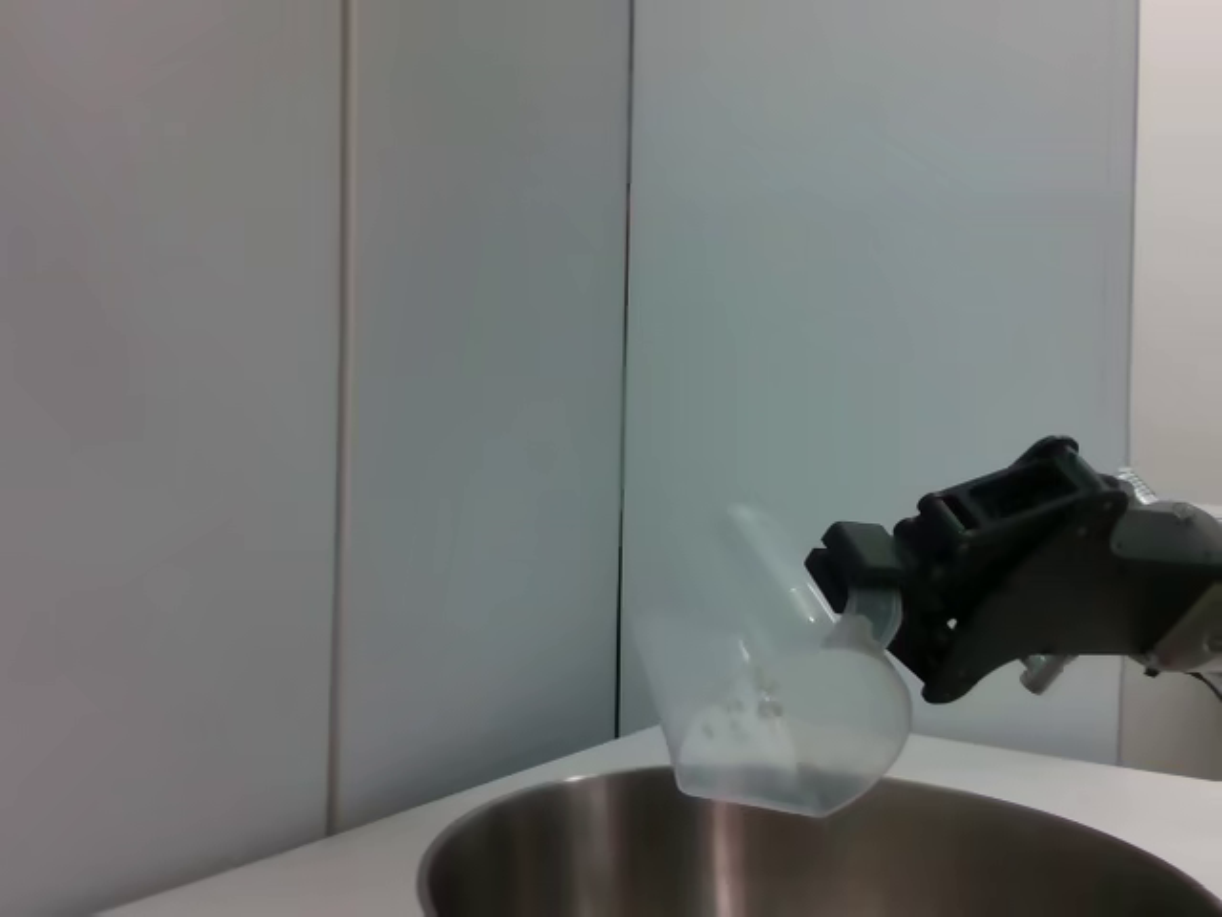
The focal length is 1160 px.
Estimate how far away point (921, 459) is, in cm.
86.1
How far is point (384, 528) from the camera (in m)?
0.676
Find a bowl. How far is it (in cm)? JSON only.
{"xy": [575, 826], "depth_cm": 39.2}
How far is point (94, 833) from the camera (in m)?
0.512
